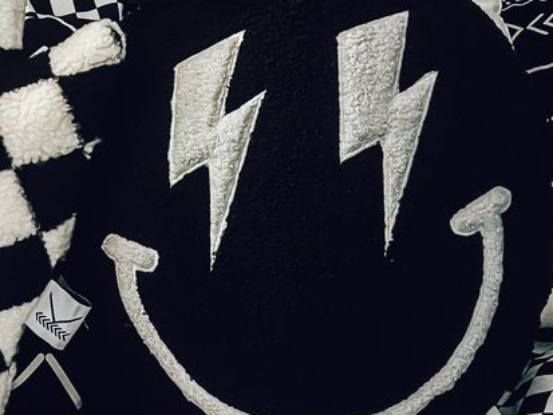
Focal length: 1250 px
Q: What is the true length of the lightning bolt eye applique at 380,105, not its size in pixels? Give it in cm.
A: approximately 15.8 cm
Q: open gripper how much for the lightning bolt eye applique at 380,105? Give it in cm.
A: approximately 6.3 cm
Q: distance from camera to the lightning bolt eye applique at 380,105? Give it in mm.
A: approximately 883 mm
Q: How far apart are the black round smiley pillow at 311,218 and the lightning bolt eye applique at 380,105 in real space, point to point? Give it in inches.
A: approximately 3.8 in
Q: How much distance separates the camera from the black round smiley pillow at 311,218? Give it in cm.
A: approximately 86.8 cm
